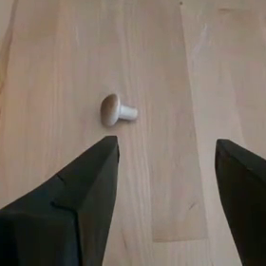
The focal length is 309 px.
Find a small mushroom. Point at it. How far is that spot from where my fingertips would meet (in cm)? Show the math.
Where the fingertips would meet: at (170, 148), depth ≈ 10.9 cm
Small mushroom: at (118, 110), depth ≈ 27.9 cm
Ahead = object depth - fingertip depth = 27.9 - 10.9 = 17.0 cm
Right of the fingertips ≈ -3.1 cm
Down from the fingertips ≈ -0.6 cm
Distance = √(ahead² + right² + down²) = √(17.0² + (-3.1)² + (-0.6)²) = 17.3 cm
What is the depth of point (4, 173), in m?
0.271
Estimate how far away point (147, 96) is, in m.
0.313
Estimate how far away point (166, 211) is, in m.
0.268
